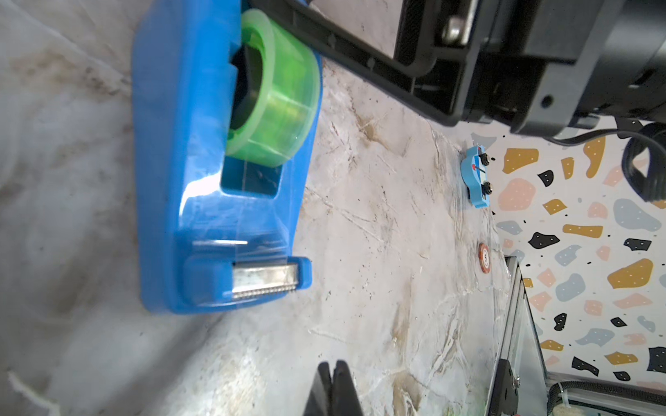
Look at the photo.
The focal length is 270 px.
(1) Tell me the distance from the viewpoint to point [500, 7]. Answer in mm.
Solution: 76 millimeters
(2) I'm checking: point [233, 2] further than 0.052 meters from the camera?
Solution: Yes
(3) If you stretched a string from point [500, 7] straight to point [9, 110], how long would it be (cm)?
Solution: 14.2 centimeters
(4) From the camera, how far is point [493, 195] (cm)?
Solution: 51.1 centimeters
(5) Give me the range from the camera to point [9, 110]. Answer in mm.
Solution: 81 millimeters
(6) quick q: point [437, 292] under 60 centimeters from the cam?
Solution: Yes
